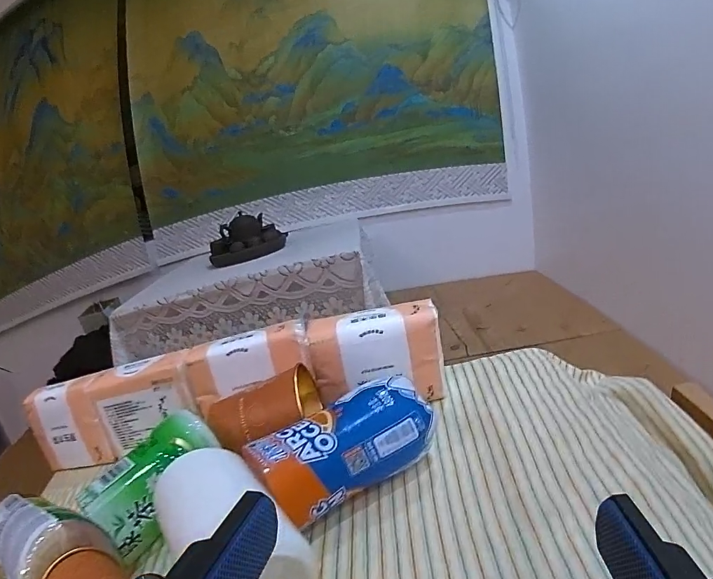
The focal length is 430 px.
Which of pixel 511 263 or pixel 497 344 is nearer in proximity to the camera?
pixel 497 344

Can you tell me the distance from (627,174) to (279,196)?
4.064ft

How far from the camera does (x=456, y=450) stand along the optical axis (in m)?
0.302

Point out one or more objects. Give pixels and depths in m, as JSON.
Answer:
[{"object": "white cup", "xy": [200, 493], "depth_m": 0.203}]

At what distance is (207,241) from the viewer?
1723 mm

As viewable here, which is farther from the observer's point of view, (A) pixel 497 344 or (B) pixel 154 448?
(A) pixel 497 344

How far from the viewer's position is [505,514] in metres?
0.227

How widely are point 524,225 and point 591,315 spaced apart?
23.88 inches

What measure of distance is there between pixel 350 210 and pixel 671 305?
47.49 inches

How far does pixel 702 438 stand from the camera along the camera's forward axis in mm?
240

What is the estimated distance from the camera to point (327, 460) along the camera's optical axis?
9.60 inches

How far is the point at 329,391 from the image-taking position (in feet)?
1.181

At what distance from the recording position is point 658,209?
0.862 meters

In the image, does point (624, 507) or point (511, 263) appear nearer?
point (624, 507)

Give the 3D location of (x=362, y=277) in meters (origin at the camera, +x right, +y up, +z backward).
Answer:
(0.013, 0.029, -1.025)

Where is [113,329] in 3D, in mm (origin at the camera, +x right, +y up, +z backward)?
(-674, -75, -1053)

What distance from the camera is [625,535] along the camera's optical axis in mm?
70

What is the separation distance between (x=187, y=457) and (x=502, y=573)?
0.196 m
